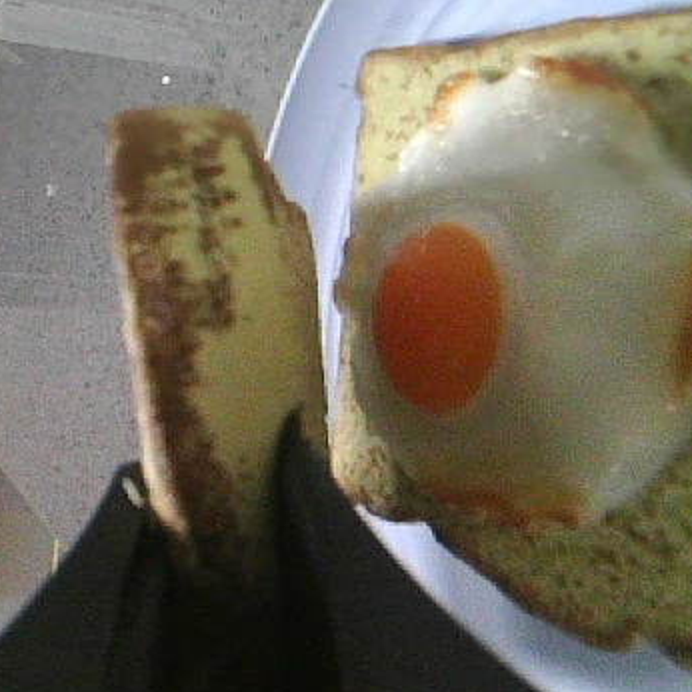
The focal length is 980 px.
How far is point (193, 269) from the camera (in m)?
0.101
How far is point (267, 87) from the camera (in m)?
0.361
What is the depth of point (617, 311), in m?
0.155
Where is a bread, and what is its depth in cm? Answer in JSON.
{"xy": [213, 241], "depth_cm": 10.3}
